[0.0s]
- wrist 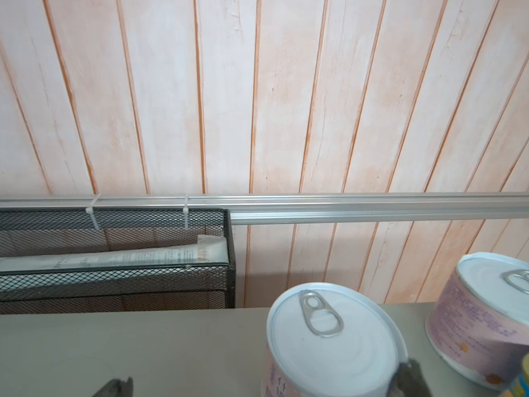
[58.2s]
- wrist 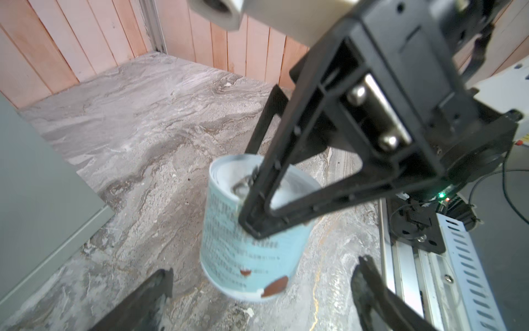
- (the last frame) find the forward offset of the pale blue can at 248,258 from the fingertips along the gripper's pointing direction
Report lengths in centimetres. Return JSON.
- {"value_cm": 0.8}
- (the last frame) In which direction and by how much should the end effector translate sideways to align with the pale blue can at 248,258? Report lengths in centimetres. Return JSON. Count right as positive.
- {"right_cm": -0.5}
